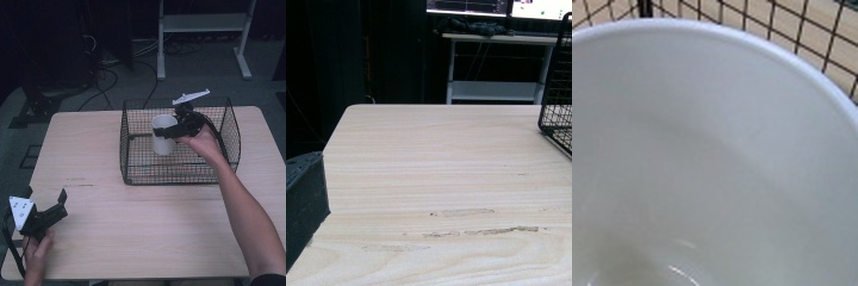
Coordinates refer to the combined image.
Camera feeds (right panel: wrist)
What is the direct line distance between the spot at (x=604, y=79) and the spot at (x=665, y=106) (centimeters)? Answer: 1.4 cm
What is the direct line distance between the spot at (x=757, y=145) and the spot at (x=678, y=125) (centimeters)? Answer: 1.6 cm
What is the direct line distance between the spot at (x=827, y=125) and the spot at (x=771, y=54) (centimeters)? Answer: 1.5 cm
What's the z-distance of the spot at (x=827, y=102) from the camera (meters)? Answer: 0.085 m
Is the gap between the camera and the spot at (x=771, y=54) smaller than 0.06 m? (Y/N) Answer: N
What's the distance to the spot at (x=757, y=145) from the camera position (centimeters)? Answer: 9.9 cm
